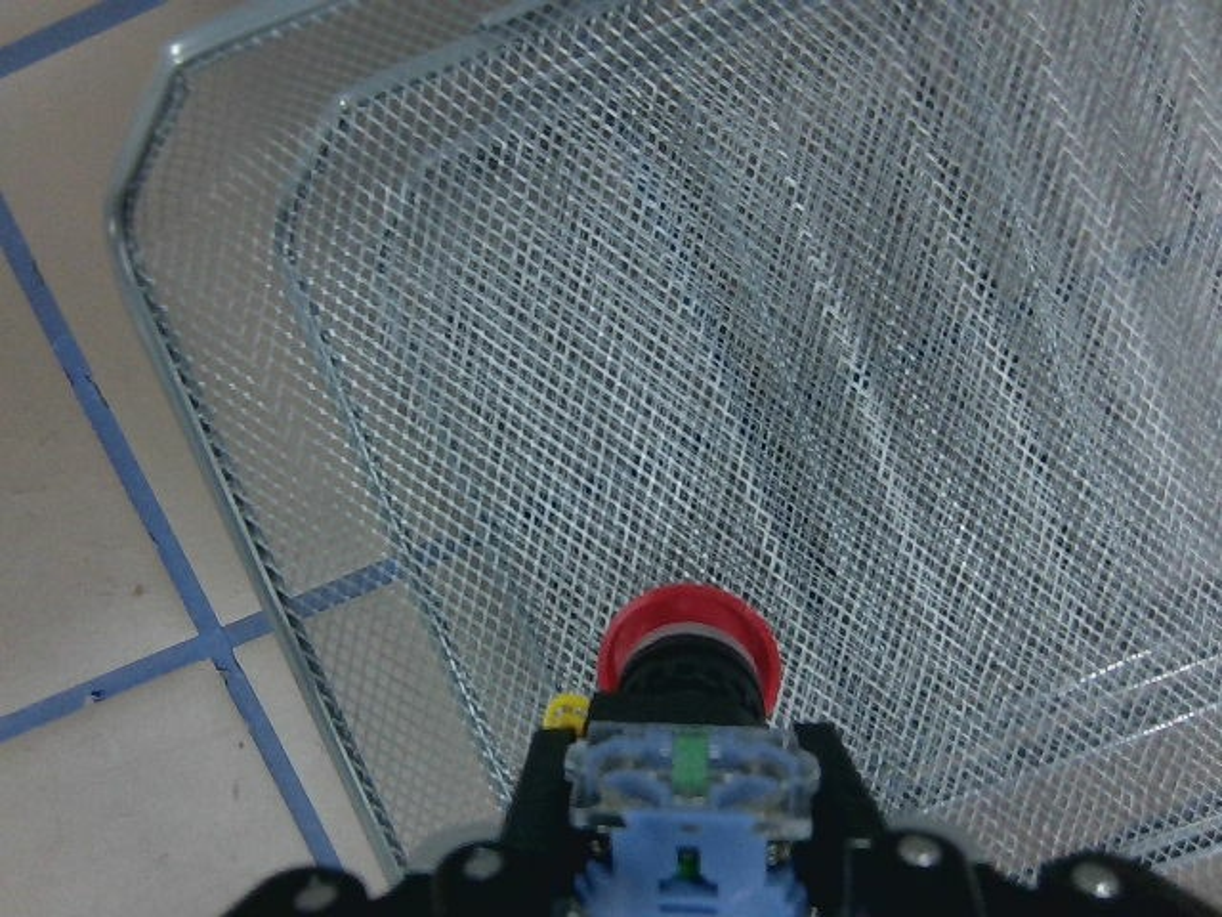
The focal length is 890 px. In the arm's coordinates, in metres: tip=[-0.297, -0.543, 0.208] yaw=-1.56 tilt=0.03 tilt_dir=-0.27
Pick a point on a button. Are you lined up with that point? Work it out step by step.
Button: at (686, 669)
Going straight down, the gripper lands at: (680, 778)
Gap right in the picture ~ 0.002 m
Gap up in the picture ~ 0.016 m
Picture right, in the arm's axes = (cos(yaw), sin(yaw)) = (cos(-1.56), sin(-1.56)) = (0.011, -1.000)
Picture up, in the arm's axes = (-sin(yaw), cos(yaw)) = (1.000, 0.011)
Move = gap right * picture right + gap up * picture up = 0.002 * (0.011, -1.000) + 0.016 * (1.000, 0.011) = (0.016, -0.002) m
Goal = tip + move = (-0.297, -0.543) + (0.016, -0.002) = (-0.281, -0.545) m
Length of the move = sqrt(0.016**2 + (-0.002)**2) = 0.016 m
Lined up (within 0.02 m)? 0.016 < 0.02, so yes
